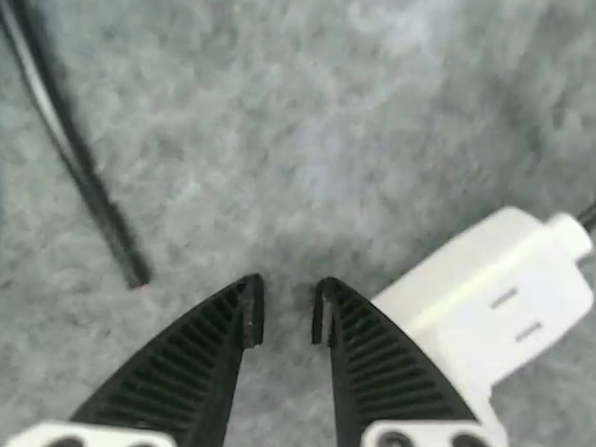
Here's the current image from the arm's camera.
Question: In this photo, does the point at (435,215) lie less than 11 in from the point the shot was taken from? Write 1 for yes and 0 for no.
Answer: 1

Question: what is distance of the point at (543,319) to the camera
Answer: ~11.3 cm

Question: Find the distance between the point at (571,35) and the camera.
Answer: ~11.1 cm

